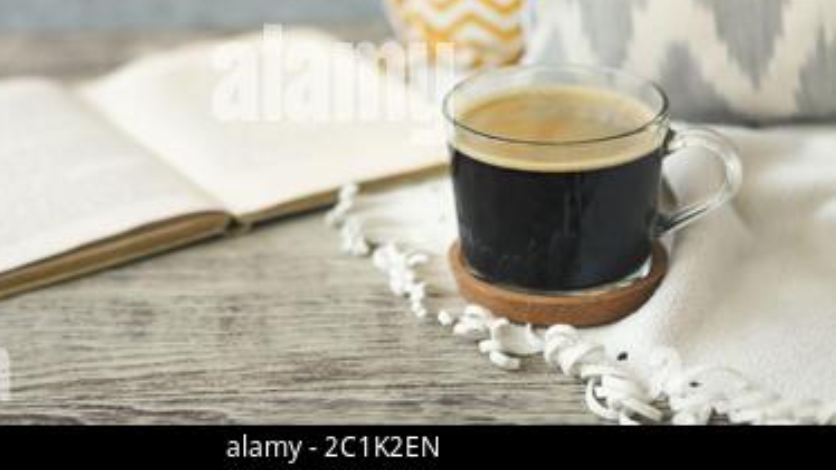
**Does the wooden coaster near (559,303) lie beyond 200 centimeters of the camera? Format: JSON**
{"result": false}

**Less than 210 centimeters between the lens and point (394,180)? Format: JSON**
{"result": true}

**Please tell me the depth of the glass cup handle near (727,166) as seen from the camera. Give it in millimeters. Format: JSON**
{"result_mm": 837}

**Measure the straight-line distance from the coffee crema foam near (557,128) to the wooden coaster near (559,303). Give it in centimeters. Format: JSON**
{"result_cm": 6.7}

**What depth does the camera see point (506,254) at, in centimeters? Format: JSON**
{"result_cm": 82.4}

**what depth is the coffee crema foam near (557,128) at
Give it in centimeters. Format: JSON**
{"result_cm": 83.4}

